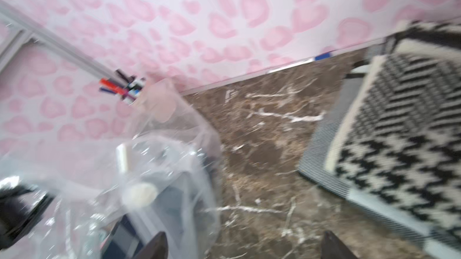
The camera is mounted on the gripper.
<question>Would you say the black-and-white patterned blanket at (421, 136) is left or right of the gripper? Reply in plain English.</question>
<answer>I'd say right.</answer>
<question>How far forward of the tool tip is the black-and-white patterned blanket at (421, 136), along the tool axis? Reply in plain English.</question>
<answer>109 mm ahead.</answer>
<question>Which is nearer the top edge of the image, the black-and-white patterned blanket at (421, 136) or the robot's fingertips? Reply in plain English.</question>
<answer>The black-and-white patterned blanket at (421, 136) is closer to the top edge than the robot's fingertips.</answer>
